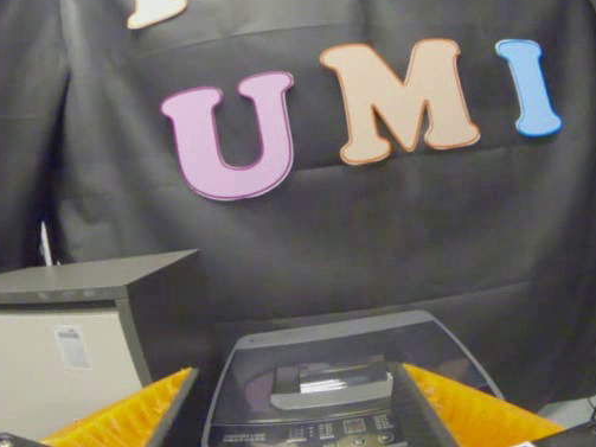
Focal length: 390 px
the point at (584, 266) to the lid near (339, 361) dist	0.75 m.
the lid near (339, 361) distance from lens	0.58 m.
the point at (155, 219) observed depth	0.83 m.
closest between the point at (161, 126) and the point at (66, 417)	The point at (66, 417).
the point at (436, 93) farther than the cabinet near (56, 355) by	0.47 m.
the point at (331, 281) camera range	0.84 m.
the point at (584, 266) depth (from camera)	0.83 m.
